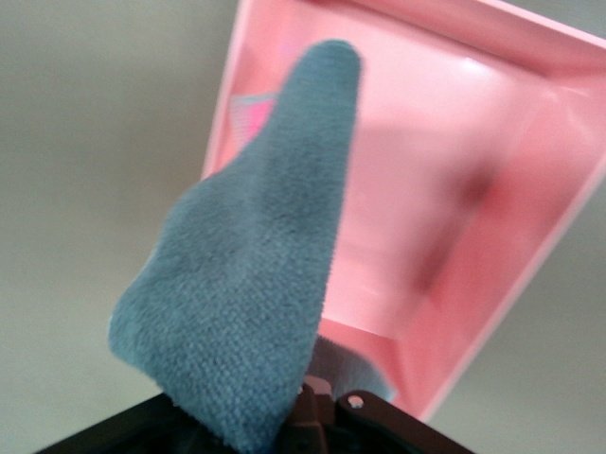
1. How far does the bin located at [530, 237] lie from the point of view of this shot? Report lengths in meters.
About 0.271 m
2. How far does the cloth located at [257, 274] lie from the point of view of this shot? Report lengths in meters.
About 0.112 m
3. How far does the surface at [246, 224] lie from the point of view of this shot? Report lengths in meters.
About 0.122 m
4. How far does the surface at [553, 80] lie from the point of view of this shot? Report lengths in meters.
About 0.289 m
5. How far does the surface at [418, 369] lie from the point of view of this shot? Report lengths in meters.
About 0.366 m
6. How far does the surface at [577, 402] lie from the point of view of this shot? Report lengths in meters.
About 0.438 m
